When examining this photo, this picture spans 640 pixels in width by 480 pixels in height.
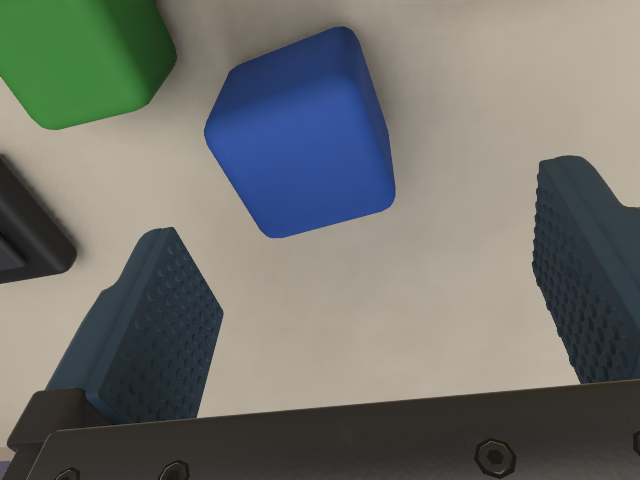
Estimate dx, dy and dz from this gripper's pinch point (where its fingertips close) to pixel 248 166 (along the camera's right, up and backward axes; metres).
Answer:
(-0.036, 0.029, -0.039)

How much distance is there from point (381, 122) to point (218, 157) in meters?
0.070

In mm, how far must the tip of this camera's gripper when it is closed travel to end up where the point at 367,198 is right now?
50

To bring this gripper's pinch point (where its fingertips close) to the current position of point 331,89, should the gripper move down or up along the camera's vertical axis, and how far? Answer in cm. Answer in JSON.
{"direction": "up", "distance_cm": 5.1}

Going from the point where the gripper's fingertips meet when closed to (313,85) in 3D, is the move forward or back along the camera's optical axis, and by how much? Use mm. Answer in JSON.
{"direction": "forward", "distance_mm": 22}

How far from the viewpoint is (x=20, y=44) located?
0.153 meters

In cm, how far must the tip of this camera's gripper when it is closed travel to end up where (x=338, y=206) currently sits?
5.2

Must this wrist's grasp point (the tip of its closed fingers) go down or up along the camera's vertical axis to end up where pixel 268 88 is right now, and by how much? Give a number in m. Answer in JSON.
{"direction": "up", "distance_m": 0.056}

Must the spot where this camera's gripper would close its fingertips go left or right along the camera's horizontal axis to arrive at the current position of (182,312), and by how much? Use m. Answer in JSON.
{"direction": "left", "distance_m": 0.048}

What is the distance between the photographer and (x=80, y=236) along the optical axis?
0.921ft

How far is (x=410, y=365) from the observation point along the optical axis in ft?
1.178

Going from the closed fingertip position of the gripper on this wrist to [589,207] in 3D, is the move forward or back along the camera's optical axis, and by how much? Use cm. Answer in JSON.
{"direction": "back", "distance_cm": 3.8}

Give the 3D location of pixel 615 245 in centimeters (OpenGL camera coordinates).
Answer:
(5.4, -0.1, -8.4)

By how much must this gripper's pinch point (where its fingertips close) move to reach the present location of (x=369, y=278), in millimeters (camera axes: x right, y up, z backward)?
(21, -22, -164)

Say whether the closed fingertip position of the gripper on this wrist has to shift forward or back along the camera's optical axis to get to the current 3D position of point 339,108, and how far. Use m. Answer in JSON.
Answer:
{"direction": "forward", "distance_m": 0.022}

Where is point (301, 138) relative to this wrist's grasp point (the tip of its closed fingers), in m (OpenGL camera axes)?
(-0.017, 0.038, -0.030)

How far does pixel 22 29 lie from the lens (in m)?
0.150

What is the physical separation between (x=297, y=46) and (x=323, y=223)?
72 mm

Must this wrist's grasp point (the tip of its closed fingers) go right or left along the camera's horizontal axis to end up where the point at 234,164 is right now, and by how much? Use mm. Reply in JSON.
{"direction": "left", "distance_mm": 42}
